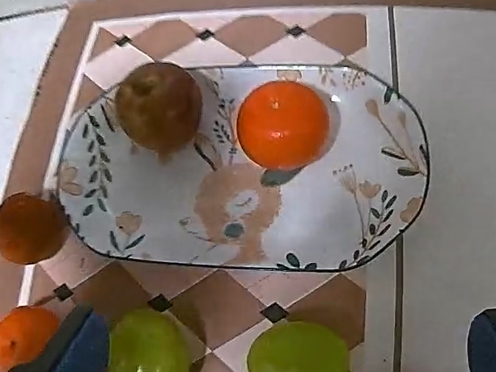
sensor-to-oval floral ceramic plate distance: 337 mm
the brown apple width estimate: 63 mm
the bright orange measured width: 68 mm
